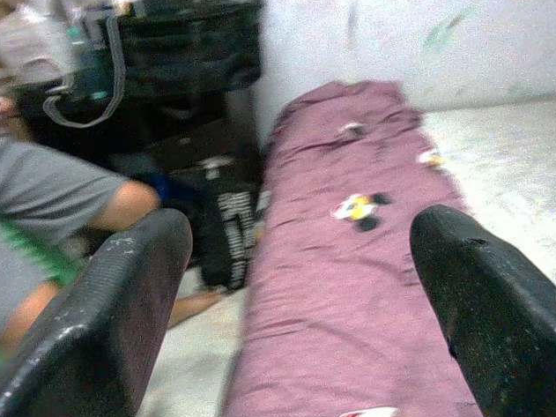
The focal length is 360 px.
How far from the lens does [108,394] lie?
6.1cm

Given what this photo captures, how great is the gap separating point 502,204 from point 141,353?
857 millimetres

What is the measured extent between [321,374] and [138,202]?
23.44 inches

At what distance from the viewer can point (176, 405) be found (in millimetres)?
868

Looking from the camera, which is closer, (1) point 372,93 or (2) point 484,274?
(2) point 484,274

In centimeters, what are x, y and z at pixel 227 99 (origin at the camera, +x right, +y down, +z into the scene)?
(-14.1, -30.7, 101.4)

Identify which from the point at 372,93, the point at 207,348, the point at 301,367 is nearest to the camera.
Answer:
the point at 301,367

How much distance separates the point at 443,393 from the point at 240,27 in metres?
0.902

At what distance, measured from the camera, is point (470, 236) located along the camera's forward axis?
76 millimetres

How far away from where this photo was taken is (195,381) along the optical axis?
915 millimetres

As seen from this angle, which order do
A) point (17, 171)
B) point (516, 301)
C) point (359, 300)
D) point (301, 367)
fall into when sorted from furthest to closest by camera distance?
1. point (17, 171)
2. point (359, 300)
3. point (301, 367)
4. point (516, 301)

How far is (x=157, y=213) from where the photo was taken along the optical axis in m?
0.095

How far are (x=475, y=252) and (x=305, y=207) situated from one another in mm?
752

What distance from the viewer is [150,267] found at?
75 mm

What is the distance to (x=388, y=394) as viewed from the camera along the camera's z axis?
42.6cm

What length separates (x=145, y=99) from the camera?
38.95 inches

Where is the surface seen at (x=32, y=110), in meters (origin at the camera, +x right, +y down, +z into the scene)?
(-0.690, -0.275, 1.016)

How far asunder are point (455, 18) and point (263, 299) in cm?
113.0

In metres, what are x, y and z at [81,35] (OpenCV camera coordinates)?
(-0.598, -0.526, 1.101)

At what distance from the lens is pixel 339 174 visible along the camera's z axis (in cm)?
92.2

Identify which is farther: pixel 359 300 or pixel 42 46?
pixel 42 46
